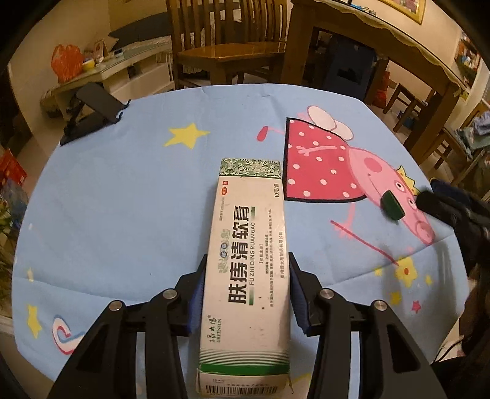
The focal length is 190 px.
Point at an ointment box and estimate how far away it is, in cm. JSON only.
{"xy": [250, 264], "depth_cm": 9.9}
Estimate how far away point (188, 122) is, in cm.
20.7
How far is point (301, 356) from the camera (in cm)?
9.1
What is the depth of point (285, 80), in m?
0.658
